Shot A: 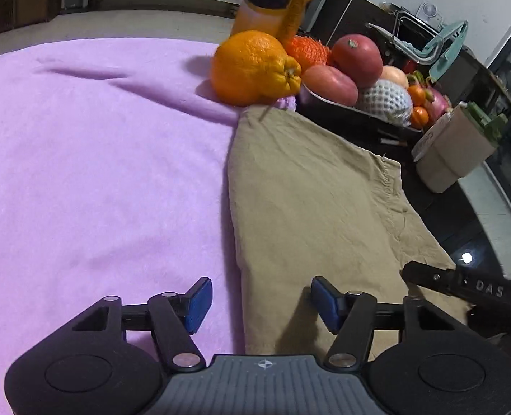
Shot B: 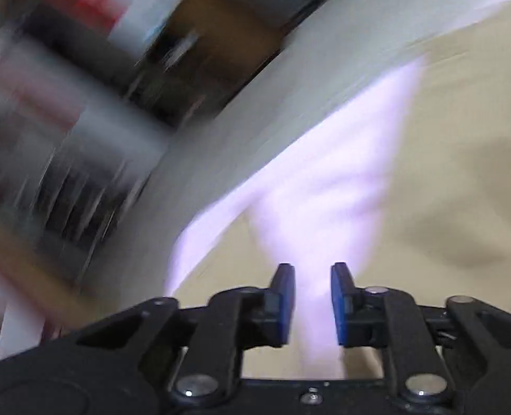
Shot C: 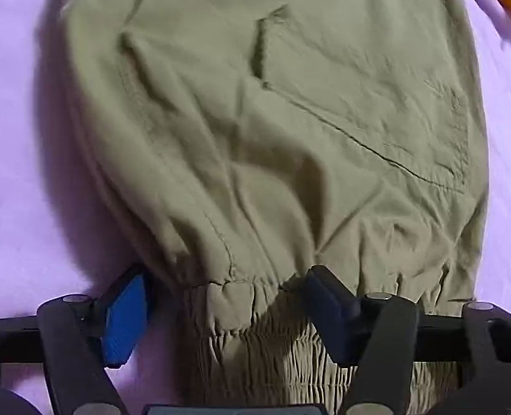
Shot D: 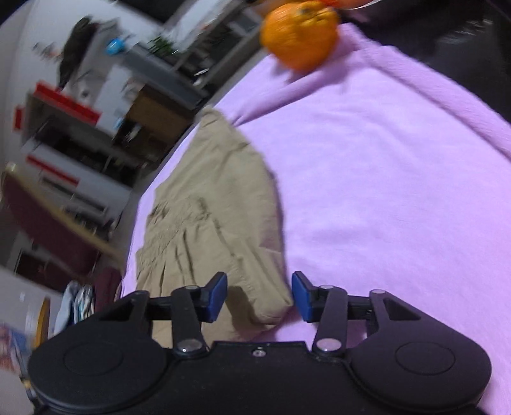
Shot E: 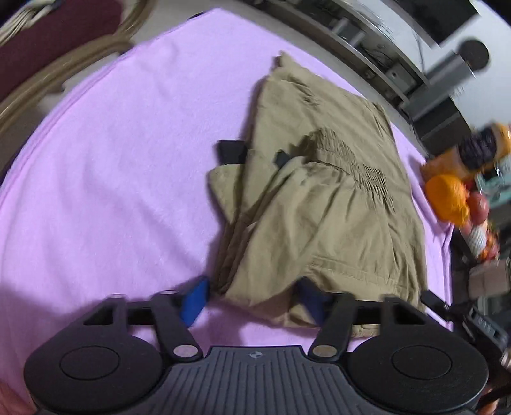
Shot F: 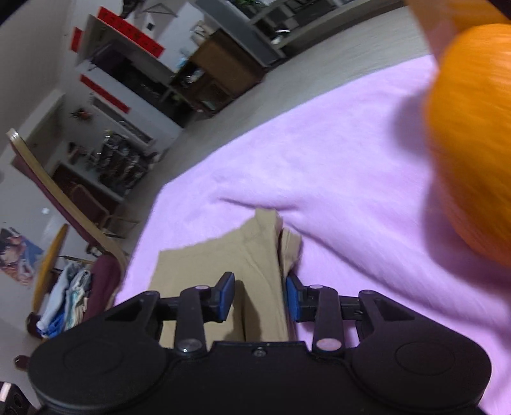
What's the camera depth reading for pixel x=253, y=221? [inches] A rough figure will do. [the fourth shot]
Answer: 7
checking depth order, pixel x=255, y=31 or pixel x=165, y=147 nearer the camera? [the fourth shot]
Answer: pixel x=255, y=31
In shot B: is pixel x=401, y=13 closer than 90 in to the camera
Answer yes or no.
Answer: Yes.
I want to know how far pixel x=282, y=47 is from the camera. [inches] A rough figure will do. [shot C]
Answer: 8
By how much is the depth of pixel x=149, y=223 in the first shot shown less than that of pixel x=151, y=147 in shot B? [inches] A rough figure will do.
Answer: 135
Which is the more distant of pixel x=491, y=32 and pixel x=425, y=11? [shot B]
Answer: pixel x=425, y=11
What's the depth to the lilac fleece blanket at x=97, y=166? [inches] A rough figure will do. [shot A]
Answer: 8
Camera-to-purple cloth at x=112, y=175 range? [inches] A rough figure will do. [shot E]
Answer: 5
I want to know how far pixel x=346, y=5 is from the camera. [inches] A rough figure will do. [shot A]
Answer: 60
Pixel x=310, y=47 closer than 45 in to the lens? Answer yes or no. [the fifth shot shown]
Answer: No.
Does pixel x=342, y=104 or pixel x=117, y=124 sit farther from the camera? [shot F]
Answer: pixel x=117, y=124
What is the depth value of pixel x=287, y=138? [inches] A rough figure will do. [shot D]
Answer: 9
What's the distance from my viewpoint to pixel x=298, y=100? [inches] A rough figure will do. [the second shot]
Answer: 63
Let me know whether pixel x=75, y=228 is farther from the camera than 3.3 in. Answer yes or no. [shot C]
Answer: Yes.
